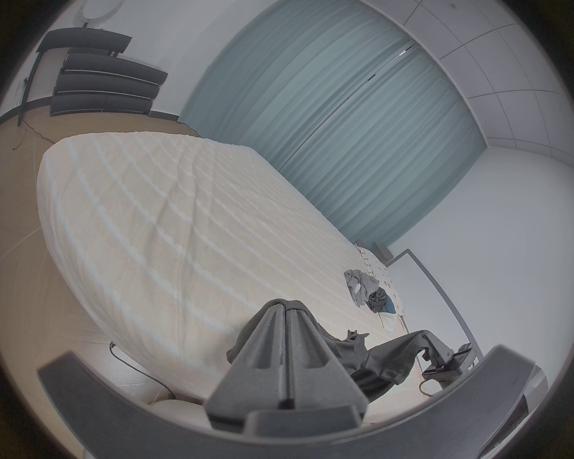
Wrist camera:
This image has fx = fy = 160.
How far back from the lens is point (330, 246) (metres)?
0.982 metres.
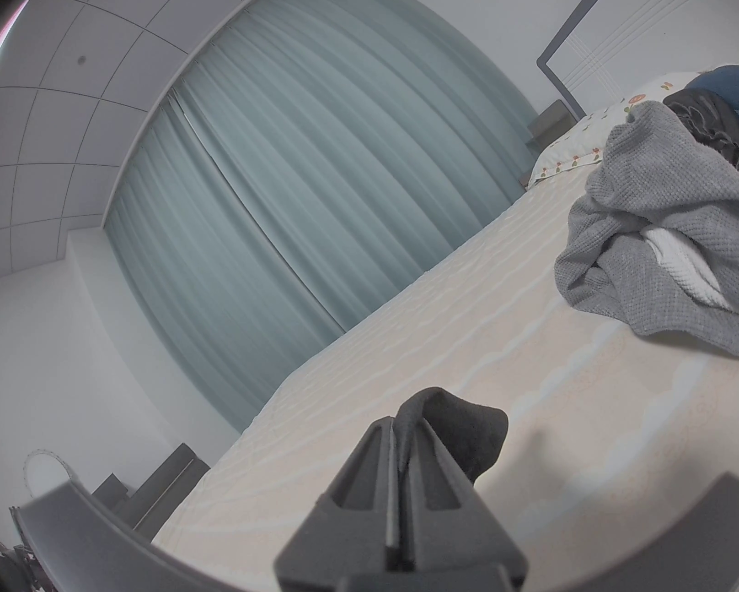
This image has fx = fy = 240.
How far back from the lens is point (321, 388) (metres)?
0.589 metres.
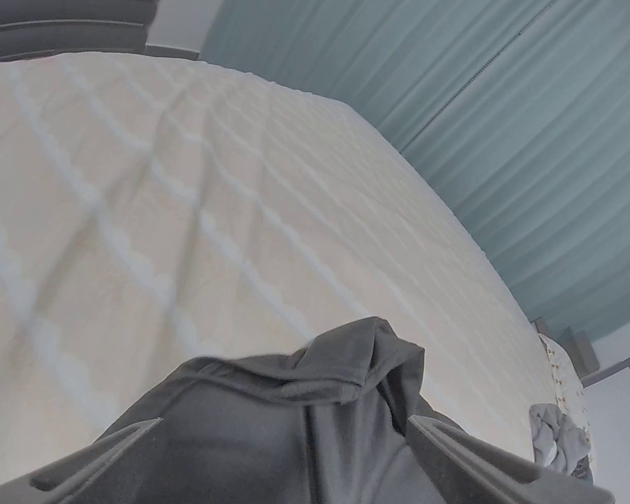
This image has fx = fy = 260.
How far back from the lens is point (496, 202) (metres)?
1.259 metres.
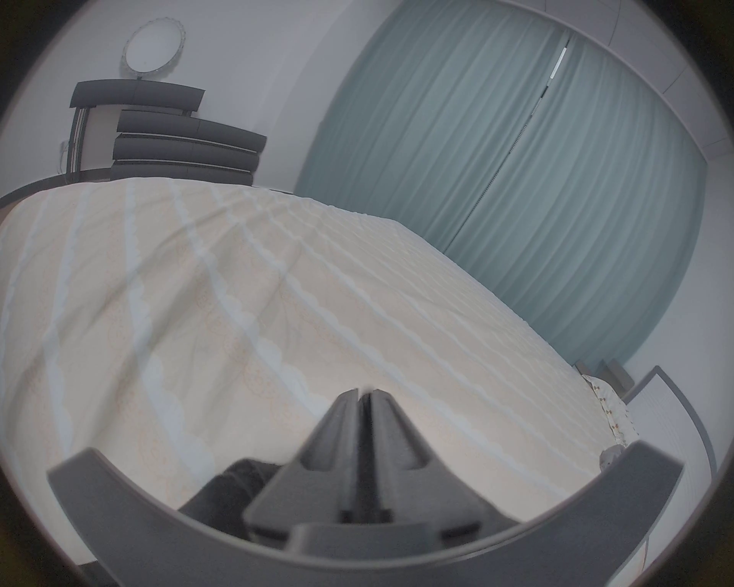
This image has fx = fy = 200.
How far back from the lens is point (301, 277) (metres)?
0.223 metres.
